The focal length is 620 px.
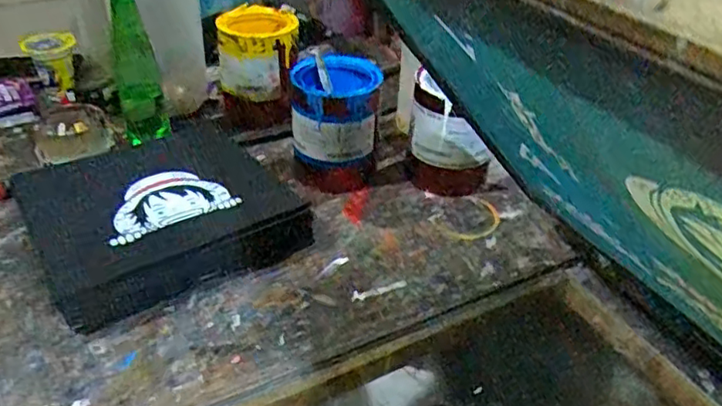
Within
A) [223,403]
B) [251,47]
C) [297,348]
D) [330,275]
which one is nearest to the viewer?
[223,403]

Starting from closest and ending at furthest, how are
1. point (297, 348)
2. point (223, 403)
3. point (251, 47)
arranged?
point (223, 403), point (297, 348), point (251, 47)

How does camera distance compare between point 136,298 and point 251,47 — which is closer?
point 136,298

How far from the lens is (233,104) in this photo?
0.93m

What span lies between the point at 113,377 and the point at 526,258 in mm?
439

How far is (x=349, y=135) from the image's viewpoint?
29.25 inches

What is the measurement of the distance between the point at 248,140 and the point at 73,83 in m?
0.28

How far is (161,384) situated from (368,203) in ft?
1.08

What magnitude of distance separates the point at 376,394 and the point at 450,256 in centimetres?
33.6

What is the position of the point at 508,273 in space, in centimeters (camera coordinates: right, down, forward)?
(16.1, 7.7, 67.3)

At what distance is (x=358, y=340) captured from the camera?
0.60 meters

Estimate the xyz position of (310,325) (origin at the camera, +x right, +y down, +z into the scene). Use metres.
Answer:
(-0.050, 0.121, 0.609)

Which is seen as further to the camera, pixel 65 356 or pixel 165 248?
pixel 165 248

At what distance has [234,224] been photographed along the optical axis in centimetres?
67.2

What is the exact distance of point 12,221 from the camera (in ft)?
2.31

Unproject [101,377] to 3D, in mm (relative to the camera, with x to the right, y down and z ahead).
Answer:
(-229, 154, 544)

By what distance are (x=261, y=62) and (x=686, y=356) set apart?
0.64 metres

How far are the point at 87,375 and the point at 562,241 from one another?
1.723 feet

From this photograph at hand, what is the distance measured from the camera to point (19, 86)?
3.107ft

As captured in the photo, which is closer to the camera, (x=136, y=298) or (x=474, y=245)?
(x=136, y=298)

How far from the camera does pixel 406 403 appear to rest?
93.4cm

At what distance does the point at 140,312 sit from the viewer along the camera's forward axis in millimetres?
606

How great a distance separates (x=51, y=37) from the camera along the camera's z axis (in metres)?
0.95
